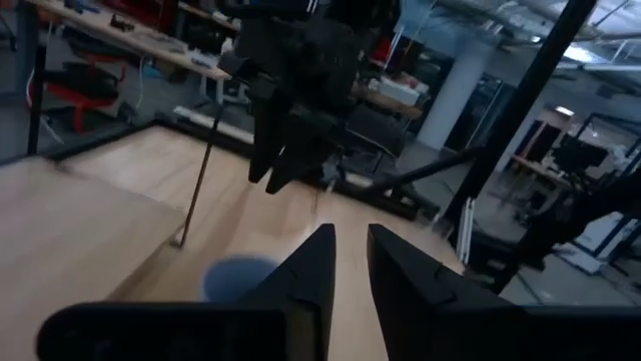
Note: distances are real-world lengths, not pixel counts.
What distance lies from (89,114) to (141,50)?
0.848m

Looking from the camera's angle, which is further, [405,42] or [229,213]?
[405,42]

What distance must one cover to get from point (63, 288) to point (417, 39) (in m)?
4.938

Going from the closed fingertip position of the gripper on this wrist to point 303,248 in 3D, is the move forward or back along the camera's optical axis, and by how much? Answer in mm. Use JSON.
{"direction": "back", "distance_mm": 26}

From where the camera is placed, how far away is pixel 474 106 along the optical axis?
15.269ft

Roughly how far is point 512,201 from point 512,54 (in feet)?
6.626

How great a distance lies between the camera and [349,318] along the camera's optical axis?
0.410 metres

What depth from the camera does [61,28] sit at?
10.112 ft

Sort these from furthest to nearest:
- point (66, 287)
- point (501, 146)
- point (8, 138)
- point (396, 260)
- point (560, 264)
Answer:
point (560, 264) > point (8, 138) > point (501, 146) > point (66, 287) > point (396, 260)

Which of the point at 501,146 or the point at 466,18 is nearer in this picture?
the point at 501,146

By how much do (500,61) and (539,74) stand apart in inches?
180.52

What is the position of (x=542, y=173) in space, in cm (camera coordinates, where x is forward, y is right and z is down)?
(411.5, 281.0, -12.2)

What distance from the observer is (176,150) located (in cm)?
64.7

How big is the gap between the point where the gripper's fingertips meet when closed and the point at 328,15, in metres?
0.216

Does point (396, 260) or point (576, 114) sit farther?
point (576, 114)

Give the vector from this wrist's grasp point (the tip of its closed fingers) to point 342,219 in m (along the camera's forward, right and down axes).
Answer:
(0.554, 0.029, 0.053)

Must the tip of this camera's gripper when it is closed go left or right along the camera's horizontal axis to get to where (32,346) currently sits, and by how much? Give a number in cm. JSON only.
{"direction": "left", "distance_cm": 19.7}

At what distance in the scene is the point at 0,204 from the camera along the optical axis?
302 millimetres

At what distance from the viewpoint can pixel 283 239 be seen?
1.691 feet

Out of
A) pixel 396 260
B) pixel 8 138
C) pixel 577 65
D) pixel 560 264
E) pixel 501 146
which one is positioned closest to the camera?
pixel 396 260

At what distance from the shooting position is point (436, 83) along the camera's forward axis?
15.111ft

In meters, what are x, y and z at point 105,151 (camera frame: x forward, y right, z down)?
(0.535, -0.362, -0.053)

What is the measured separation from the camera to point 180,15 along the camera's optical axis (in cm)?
369.4

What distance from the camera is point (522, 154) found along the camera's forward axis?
14.396 feet

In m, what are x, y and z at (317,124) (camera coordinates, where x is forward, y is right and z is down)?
(0.257, -0.004, -0.046)

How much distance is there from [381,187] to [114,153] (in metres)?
0.564

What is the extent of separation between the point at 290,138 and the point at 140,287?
0.221m
